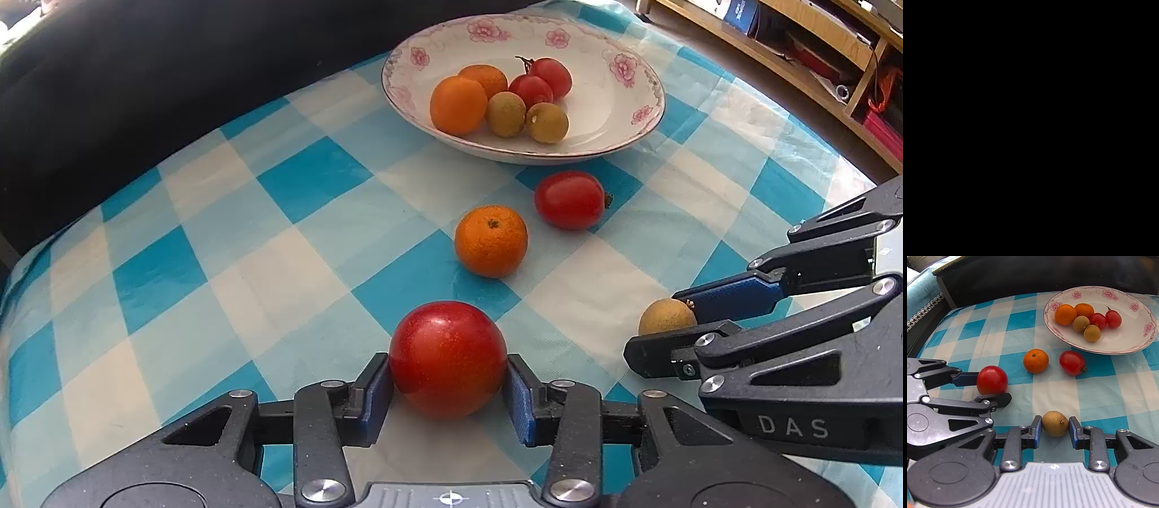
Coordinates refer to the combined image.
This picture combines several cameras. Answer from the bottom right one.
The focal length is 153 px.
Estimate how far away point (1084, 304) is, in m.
0.22
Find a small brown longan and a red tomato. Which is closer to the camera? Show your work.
Small brown longan: at (1055, 423), depth ≈ 13.3 cm
Red tomato: at (1072, 363), depth ≈ 18.4 cm
Depths: 13.3 < 18.4
Answer: small brown longan
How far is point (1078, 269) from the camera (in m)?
0.26
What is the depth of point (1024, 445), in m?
0.10
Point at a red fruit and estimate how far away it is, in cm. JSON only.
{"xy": [992, 379], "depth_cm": 16.7}
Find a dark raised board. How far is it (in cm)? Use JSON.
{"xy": [1053, 269], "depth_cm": 26.4}
